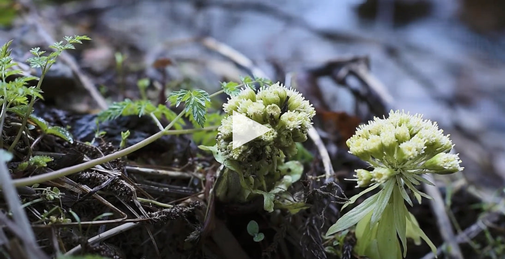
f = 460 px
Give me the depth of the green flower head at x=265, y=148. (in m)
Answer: Approximately 0.241 m.
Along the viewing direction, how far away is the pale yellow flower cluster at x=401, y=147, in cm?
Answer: Its depth is about 23.3 cm.
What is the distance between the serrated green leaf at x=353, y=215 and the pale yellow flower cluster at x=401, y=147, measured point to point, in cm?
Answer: approx 4.7 cm
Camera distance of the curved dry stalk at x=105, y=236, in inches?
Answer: Estimated at 9.6 in.
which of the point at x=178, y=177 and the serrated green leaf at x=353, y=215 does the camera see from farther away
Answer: The point at x=178, y=177 is further.
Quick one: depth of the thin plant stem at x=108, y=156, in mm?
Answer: It's roughly 254 mm from the lens.
